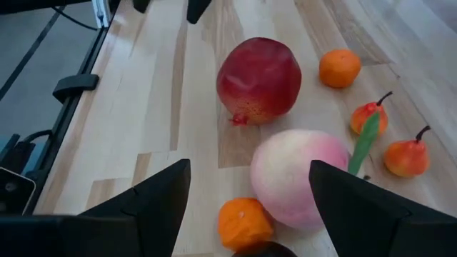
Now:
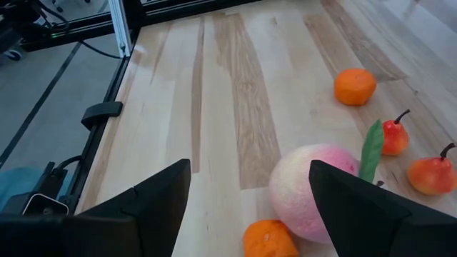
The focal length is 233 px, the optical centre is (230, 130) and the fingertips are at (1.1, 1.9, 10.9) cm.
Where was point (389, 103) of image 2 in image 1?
[371, 86]
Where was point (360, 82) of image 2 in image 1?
[345, 64]
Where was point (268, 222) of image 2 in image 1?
[244, 200]
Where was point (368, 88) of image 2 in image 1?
[352, 71]
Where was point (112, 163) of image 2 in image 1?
[85, 137]
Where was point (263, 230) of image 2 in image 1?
[239, 208]
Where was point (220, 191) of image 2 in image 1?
[197, 169]
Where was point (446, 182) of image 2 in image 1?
[419, 165]
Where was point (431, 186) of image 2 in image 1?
[405, 169]
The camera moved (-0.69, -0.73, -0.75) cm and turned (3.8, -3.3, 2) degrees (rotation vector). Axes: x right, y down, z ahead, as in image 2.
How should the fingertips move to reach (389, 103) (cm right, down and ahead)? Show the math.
Same point in image 1: (371, 86)
Lens distortion: small
Without the rotation = (371, 86) rotated by (-3.8, 3.3, -2) degrees = (387, 95)
Disparity in y = 95 - 103 = -8 px, too small to triangulate
Estimated depth ~ 26.3 cm
Right of the camera ~ 18.2 cm
Down from the camera ~ -3.1 cm
From the fingertips = (right, down, depth) - fingertips = (18.2, -3.1, 26.3) - (1.1, 1.9, 10.9) = (17.1, -5.0, 15.4) cm
Would the fingertips close on that exact spot? no
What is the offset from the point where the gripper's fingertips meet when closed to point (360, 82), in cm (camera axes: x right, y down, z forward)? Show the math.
Same point in image 1: (345, 64)
Lens distortion: small
Without the rotation = (345, 64) rotated by (-3.8, 3.3, -2) degrees = (358, 74)
Disparity in y = 74 - 82 = -8 px, too small to triangulate
Estimated depth ~ 25.2 cm
Right of the camera ~ 14.2 cm
Down from the camera ~ -5.3 cm
From the fingertips = (right, down, depth) - fingertips = (14.2, -5.3, 25.2) - (1.1, 1.9, 10.9) = (13.1, -7.2, 14.3) cm
Would the fingertips close on that exact spot? no
